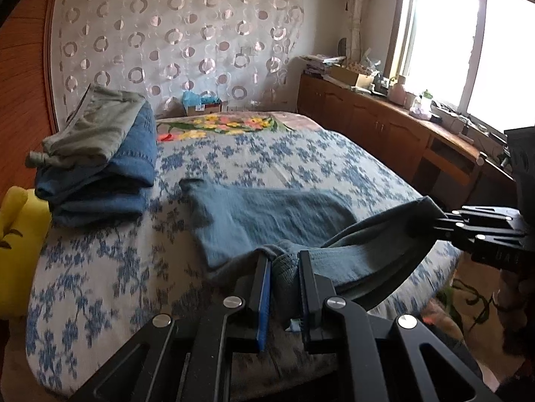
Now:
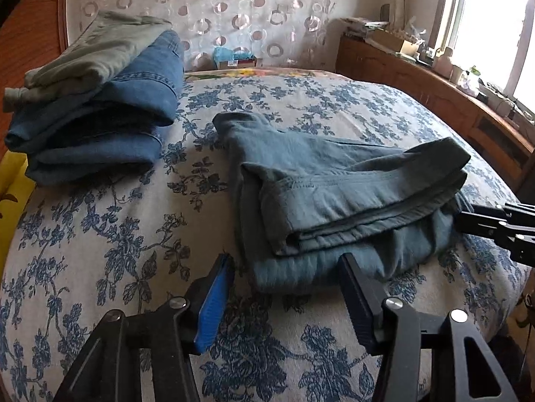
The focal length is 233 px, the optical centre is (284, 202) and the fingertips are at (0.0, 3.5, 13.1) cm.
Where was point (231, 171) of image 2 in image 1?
[191, 218]
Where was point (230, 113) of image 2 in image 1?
[190, 177]
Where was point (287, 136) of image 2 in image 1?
[227, 191]
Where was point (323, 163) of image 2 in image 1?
[250, 209]
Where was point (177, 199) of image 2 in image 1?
[159, 235]
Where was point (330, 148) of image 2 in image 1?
[257, 197]
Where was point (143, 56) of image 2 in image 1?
[130, 136]
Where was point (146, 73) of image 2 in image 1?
[133, 151]
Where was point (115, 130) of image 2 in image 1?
[116, 191]
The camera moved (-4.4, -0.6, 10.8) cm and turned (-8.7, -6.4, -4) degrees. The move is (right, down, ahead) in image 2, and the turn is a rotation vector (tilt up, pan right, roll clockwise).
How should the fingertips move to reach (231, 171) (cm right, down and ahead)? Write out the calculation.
Same point in image 1: (191, 218)
Lens distortion: too large to triangulate
Estimated depth ≈ 16.9 cm
Right of the camera = (x - centre x) * depth / focal length = (231 - 284) * 16.9 / 233 = -3.8 cm
Down from the camera = (y - centre y) * depth / focal length = (171 - 202) * 16.9 / 233 = -2.2 cm
Offset = (right, down, depth) - fingertips = (-3.8, -2.2, 16.9) - (0.0, 3.5, 13.1) = (-3.8, -5.7, 3.8) cm
Is that point where the fingertips would close? no
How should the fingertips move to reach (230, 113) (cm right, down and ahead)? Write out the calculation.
Same point in image 1: (190, 177)
Lens distortion: too large to triangulate
Estimated depth ≈ 19.9 cm
Right of the camera ≈ -5.0 cm
Down from the camera ≈ -8.1 cm
Offset = (right, down, depth) - fingertips = (-5.0, -8.1, 19.9) - (0.0, 3.5, 13.1) = (-5.0, -11.6, 6.8) cm
Is that point where the fingertips would close? no
